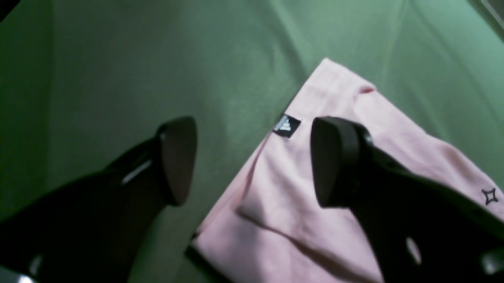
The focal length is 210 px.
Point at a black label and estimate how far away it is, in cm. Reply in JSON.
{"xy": [288, 125], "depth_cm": 17.3}
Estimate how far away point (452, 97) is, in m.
0.263
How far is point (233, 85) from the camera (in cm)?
19.0
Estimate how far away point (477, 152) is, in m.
0.244
